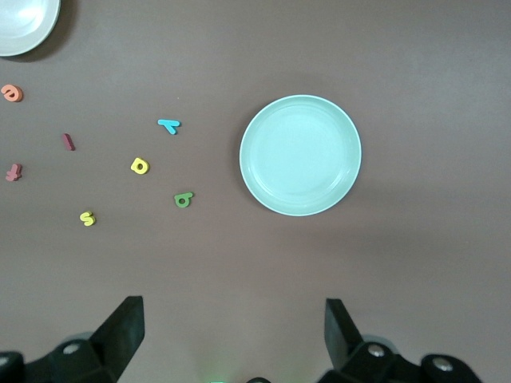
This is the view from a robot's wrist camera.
Does the green plate stretch wider than 10 cm? Yes.
What distance separates the green plate from the camera? Reply in plain English. The camera is separated from the green plate by 52 cm.
